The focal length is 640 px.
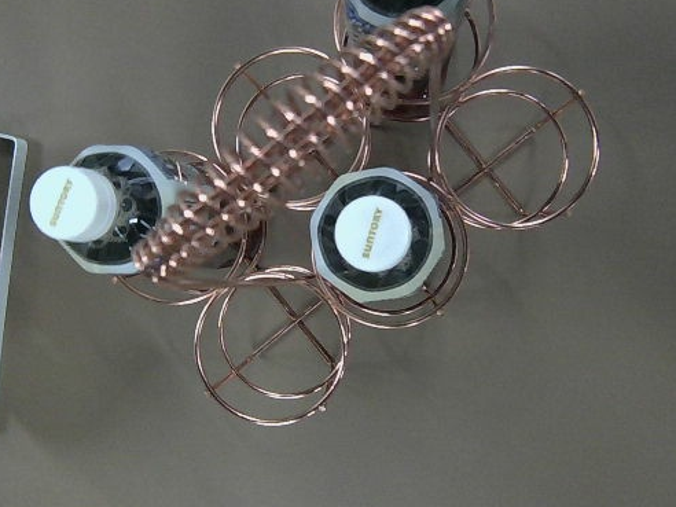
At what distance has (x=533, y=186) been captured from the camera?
17.77 inches

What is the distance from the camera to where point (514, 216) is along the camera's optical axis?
453 millimetres

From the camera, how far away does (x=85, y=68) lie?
0.47m

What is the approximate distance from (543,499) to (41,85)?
47.3 cm

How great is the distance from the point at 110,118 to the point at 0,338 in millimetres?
185

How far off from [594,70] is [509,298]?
170 mm

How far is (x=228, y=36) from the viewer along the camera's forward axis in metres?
0.46

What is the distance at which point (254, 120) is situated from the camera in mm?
463

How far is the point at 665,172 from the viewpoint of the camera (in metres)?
0.45

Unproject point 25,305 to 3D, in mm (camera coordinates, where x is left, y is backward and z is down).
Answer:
(234, -478, 39)

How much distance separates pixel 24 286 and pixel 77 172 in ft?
0.76

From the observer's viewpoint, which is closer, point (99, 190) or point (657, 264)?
point (99, 190)

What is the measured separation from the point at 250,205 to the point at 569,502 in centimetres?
33.6

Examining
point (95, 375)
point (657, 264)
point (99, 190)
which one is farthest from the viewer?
point (95, 375)

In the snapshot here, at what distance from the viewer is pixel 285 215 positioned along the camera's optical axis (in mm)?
463

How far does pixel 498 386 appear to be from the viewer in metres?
0.46

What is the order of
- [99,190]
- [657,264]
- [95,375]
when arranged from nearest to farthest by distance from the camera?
[99,190], [657,264], [95,375]

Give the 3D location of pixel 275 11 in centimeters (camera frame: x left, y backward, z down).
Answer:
(4.5, -45.9, -17.3)

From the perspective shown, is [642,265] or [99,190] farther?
[642,265]

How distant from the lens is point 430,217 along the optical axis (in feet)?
0.95

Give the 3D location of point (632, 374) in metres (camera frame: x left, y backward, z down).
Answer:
(-0.208, -0.450, 0.085)

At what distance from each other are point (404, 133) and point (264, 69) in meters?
0.11
